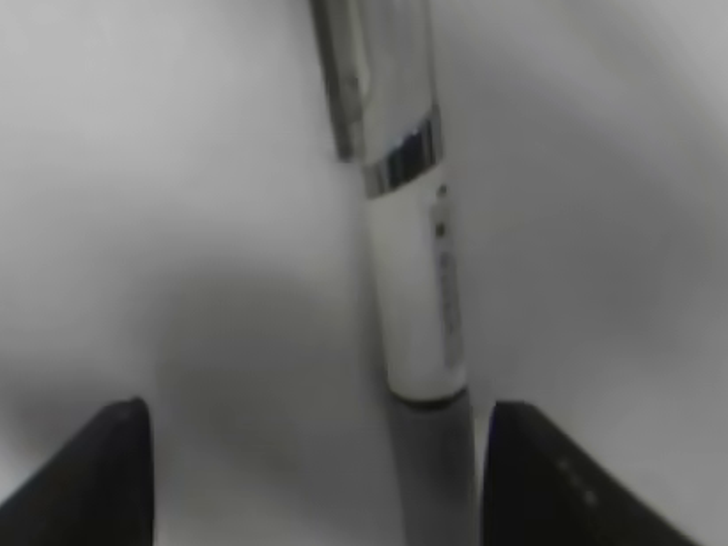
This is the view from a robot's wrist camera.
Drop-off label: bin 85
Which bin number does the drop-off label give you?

The label gives bin 85.

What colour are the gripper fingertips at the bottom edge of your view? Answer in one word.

Black

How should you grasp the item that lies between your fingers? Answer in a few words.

Gently, across its narrow barrel.

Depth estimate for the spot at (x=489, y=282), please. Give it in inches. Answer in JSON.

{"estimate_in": 5.1}

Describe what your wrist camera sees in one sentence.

A blurry close-up shows a pen with a clip lying on a pale surface, with two dark gripper fingers at the bottom edge.

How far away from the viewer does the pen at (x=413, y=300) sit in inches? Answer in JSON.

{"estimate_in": 4.7}

